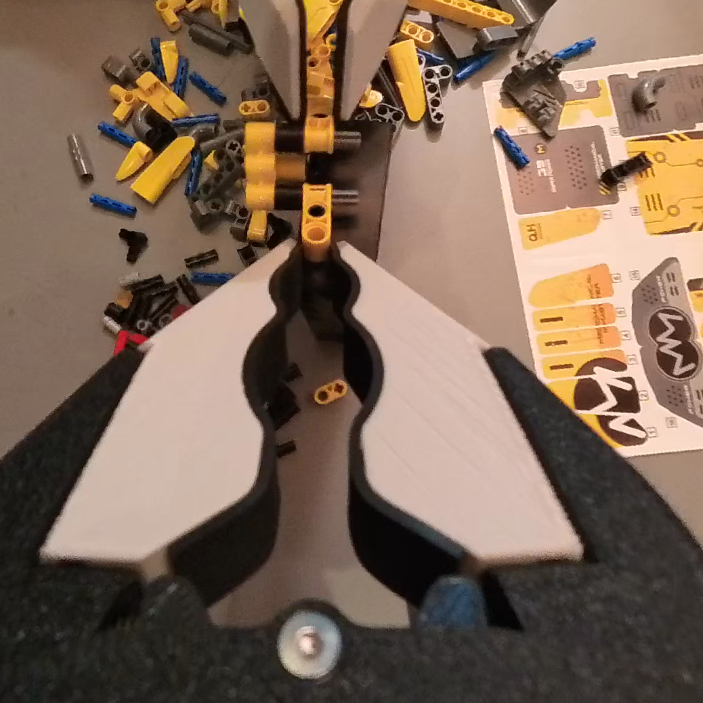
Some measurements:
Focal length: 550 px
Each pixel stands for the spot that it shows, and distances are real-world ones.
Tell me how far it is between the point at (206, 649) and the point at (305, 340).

Around 8.3 inches, point to point.

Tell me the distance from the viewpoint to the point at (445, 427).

Roughly 3.3 inches.

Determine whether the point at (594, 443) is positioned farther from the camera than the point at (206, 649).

Yes.

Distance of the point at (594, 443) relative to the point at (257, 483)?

About 1.9 inches apart.

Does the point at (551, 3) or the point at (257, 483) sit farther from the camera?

The point at (551, 3) lies farther out.

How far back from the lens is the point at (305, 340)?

Roughly 10.3 inches from the viewpoint.

